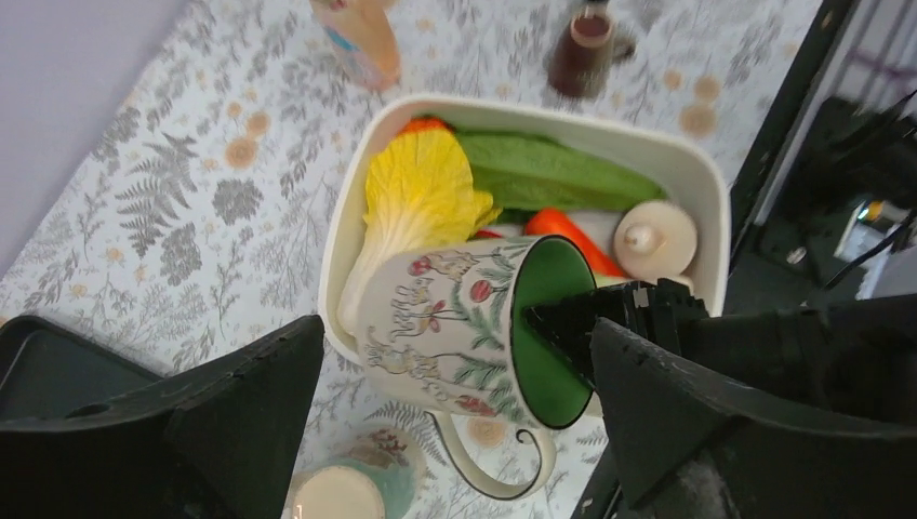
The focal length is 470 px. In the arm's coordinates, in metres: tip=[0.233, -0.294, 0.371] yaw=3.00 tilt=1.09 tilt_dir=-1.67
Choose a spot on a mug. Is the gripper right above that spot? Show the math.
Mug: at (454, 314)
Going straight down, the gripper lands at: (466, 337)
Gap right in the image: about -0.007 m
Gap up in the image: about 0.011 m
Image right, in the arm's axes = (cos(yaw), sin(yaw)) = (cos(3.00), sin(3.00)) = (-0.990, 0.141)
Image up, in the arm's axes = (-sin(yaw), cos(yaw)) = (-0.141, -0.990)
Move = gap right * image right + gap up * image up = -0.007 * (-0.990, 0.141) + 0.011 * (-0.141, -0.990) = (0.005, -0.012) m
Target = tip + move = (0.233, -0.294) + (0.005, -0.012) = (0.238, -0.306) m
Length of the move = sqrt(0.005^2 + (-0.012)^2) = 0.013 m
Lined up (within 0.02 m)? 0.013 < 0.02, so yes
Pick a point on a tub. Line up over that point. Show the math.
Tub: at (692, 172)
Going straight down, the gripper lands at: (466, 337)
Gap right in the image: about 0.203 m
Gap up in the image: about 0.167 m
Image right, in the arm's axes = (cos(yaw), sin(yaw)) = (cos(3.00), sin(3.00)) = (-0.990, 0.141)
Image up, in the arm's axes = (-sin(yaw), cos(yaw)) = (-0.141, -0.990)
Move = gap right * image right + gap up * image up = 0.203 * (-0.990, 0.141) + 0.167 * (-0.141, -0.990) = (-0.225, -0.137) m
Target = tip + move = (0.233, -0.294) + (-0.225, -0.137) = (0.008, -0.431) m
Length of the move = sqrt((-0.225)^2 + (-0.137)^2) = 0.263 m
Lined up to begin with (within 0.02 m)? 0.263 >= 0.02, so no
